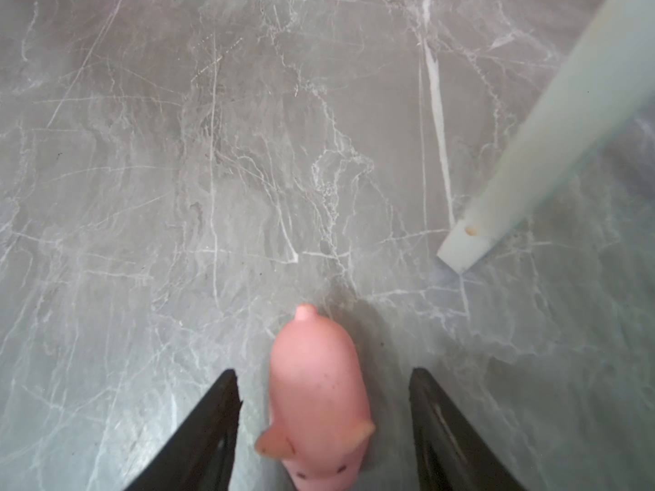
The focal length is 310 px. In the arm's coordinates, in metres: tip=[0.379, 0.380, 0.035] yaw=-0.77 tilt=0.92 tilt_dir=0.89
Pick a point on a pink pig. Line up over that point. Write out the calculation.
Pink pig: pixel (319, 399)
Going straight down, the gripper lands at: (327, 386)
Error right in the image: about -0.001 m
Error up in the image: about -0.003 m
Image right, in the arm's axes = (cos(yaw), sin(yaw)) = (cos(-0.77), sin(-0.77)) = (0.718, -0.696)
Image up, in the arm's axes = (-sin(yaw), cos(yaw)) = (0.696, 0.718)
Move = error right * image right + error up * image up = -0.001 * (0.718, -0.696) + (-0.003) * (0.696, 0.718) = (-0.003, -0.001) m
Goal = tip + move = (0.379, 0.380) + (-0.003, -0.001) = (0.376, 0.379) m
Length of the move = sqrt((-0.003)^2 + (-0.001)^2) = 0.003 m
Lined up already (within 0.02 m)? 0.003 < 0.02, so yes
